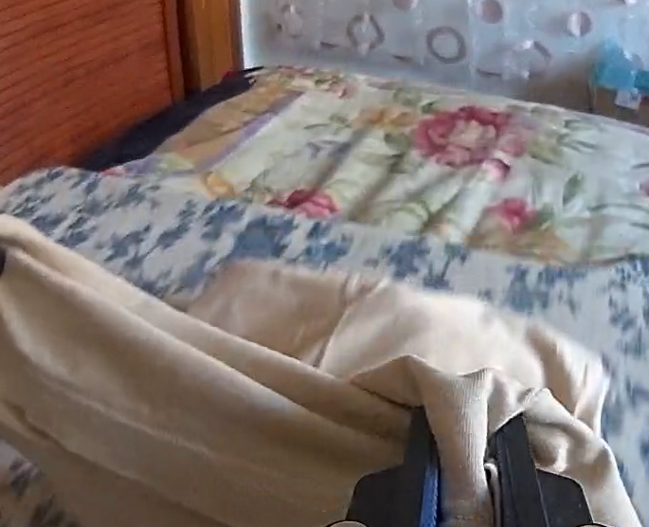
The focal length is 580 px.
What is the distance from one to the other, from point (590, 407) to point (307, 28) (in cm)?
220.5

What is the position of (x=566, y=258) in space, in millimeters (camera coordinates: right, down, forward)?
(363, -9, 830)

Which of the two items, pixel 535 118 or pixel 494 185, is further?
pixel 535 118

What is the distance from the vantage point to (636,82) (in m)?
1.580

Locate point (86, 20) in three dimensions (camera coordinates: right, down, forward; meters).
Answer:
(-0.534, -0.504, 1.105)

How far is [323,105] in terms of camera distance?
132.6cm

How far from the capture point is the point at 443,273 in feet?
1.260

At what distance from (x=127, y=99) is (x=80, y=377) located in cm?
125.2

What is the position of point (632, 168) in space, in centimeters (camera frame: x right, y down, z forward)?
(61.0, -19.8, 104.6)

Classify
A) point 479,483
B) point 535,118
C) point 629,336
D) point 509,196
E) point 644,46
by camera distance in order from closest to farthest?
point 479,483
point 629,336
point 509,196
point 535,118
point 644,46

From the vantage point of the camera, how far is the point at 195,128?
1.177 meters

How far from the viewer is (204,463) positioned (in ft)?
0.497

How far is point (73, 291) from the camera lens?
0.585 ft

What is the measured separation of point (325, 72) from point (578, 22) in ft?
3.019

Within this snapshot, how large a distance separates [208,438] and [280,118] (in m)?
1.151

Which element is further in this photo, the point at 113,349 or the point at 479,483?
the point at 113,349

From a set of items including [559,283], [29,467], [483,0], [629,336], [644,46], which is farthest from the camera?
[483,0]

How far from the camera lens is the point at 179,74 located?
1.416 m

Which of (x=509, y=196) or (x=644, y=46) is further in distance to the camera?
(x=644, y=46)

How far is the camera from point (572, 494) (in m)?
0.083

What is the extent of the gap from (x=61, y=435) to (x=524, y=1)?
198.1 cm

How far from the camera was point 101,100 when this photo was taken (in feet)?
3.989

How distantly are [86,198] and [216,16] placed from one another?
1897mm
